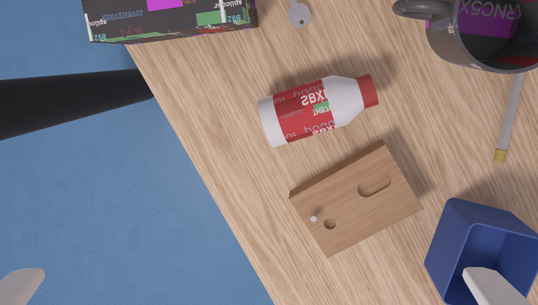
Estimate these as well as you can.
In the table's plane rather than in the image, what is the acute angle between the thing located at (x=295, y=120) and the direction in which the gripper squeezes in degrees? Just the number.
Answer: 18
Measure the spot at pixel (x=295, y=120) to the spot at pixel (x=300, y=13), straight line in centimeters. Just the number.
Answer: 11
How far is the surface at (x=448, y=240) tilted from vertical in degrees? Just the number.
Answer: 0
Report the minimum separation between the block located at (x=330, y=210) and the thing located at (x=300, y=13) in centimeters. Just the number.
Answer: 13
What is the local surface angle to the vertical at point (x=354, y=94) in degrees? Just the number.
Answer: 60
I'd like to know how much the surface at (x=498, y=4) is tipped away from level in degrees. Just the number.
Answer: 0
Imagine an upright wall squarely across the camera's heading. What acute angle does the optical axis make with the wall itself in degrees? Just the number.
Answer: 15
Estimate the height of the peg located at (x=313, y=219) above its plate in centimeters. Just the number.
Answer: 1
